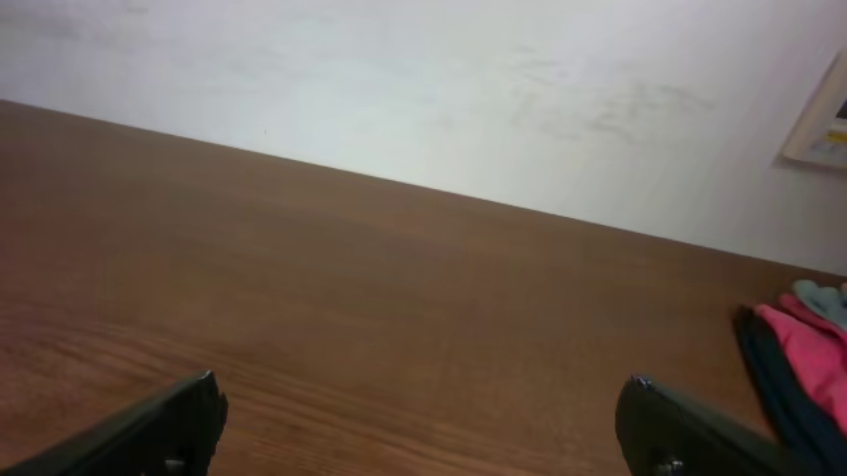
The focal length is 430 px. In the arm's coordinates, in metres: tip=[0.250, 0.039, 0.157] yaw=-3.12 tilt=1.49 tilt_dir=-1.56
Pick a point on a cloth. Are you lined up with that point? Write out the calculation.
Cloth: at (803, 425)
Spot straight below the gripper: below the picture
Error right in the picture ≈ 0.314 m
Error up in the picture ≈ 0.147 m
Picture right, in the arm's axes = (cos(yaw), sin(yaw)) = (cos(-3.12), sin(-3.12)) = (-1.000, -0.022)
Picture up, in the arm's axes = (-sin(yaw), cos(yaw)) = (0.022, -1.000)
Move = error right * picture right + error up * picture up = 0.314 * (-1.000, -0.022) + 0.147 * (0.022, -1.000) = (-0.311, -0.154) m
Target = tip + move = (0.250, 0.039) + (-0.311, -0.154) = (-0.061, -0.115) m
Length of the move = sqrt((-0.311)^2 + (-0.154)^2) = 0.347 m
Lined up (within 0.02 m)? 0.347 >= 0.02, so no
